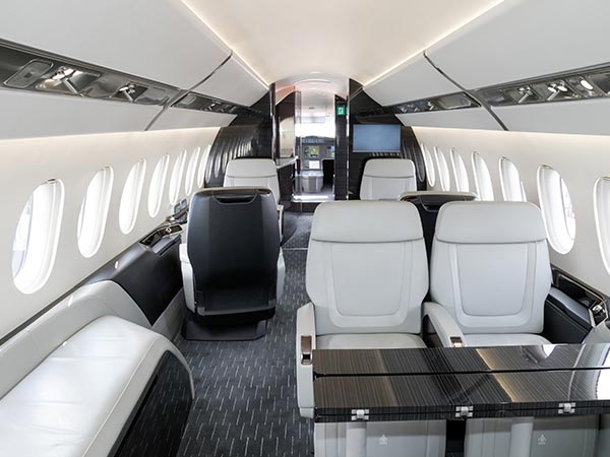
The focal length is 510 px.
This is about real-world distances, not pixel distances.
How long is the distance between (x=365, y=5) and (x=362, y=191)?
17.3 ft

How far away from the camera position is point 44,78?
202 cm

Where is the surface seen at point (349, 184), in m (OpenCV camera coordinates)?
(0.85, -0.85, 9.70)

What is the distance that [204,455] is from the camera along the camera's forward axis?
10.5 feet

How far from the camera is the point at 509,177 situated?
537 centimetres

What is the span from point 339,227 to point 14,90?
2005 millimetres

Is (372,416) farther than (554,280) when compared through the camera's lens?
No

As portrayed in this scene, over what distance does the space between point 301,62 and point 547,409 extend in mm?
6458

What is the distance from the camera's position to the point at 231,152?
9234 millimetres

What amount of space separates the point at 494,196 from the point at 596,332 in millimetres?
3029

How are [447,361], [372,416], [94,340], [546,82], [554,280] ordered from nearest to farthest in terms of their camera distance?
[372,416] < [447,361] < [546,82] < [94,340] < [554,280]

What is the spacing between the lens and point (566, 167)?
3.66 metres

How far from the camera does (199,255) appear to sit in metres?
4.41

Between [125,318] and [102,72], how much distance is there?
2179mm

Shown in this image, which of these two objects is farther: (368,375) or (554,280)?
(554,280)

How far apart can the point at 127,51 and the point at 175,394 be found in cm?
213

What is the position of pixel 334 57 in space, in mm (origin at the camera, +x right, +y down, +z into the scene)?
(402, -2288, 6750)

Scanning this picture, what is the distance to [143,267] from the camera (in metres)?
4.58

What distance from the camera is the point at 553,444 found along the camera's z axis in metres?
2.72

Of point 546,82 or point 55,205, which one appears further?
point 55,205

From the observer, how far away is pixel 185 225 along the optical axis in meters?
5.73

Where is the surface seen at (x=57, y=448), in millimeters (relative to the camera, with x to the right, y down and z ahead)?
(-1036, 922, 2147)

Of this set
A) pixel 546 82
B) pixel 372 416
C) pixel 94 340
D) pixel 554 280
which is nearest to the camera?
pixel 372 416
